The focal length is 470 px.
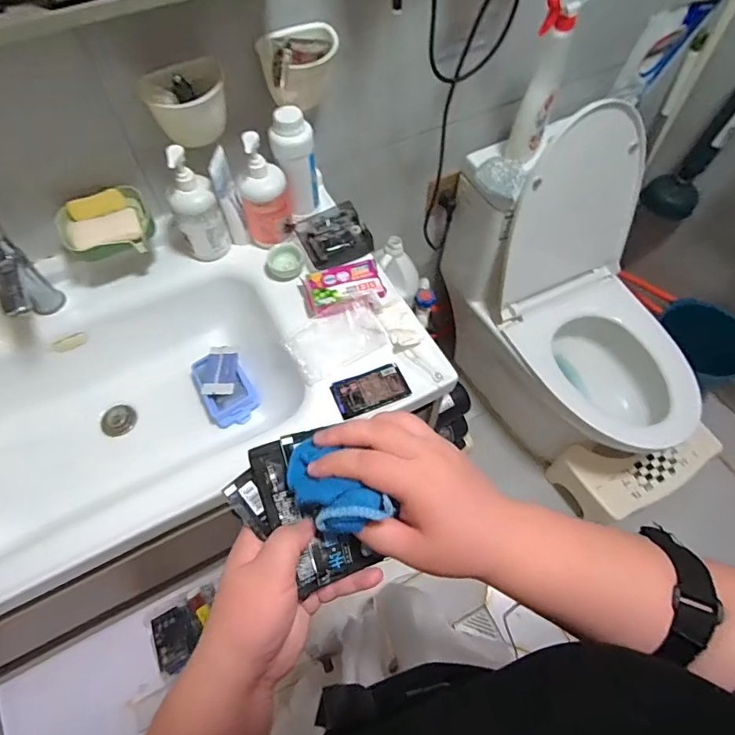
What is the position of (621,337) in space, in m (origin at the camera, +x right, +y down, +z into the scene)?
(0.637, -0.074, 1.209)

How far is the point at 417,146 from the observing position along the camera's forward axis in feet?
3.13

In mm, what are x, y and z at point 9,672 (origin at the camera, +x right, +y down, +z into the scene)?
(-704, 601, 901)

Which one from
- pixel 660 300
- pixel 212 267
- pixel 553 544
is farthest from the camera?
pixel 660 300

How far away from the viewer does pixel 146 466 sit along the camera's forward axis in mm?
844

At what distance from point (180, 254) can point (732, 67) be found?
1276 mm

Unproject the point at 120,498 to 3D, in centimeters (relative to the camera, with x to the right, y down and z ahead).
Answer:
(-43.0, 22.8, 81.1)

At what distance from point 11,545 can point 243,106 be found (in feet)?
2.45

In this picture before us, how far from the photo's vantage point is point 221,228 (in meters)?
0.78

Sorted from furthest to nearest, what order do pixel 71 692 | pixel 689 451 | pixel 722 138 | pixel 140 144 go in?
pixel 689 451, pixel 722 138, pixel 71 692, pixel 140 144

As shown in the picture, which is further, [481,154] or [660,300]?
[660,300]

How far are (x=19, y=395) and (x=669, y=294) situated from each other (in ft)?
5.44

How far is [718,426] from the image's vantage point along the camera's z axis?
1.55 meters

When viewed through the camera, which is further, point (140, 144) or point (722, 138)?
point (722, 138)

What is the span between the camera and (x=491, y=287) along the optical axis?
1154 mm

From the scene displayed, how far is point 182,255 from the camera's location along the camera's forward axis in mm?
835

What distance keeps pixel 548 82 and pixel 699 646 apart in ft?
3.03

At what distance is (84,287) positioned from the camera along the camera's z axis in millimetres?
802

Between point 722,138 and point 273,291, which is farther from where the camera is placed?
point 722,138

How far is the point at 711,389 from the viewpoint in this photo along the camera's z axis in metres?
1.58

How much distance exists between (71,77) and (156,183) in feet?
0.57

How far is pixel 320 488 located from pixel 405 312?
19.47 inches

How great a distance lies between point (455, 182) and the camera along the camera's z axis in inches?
43.25
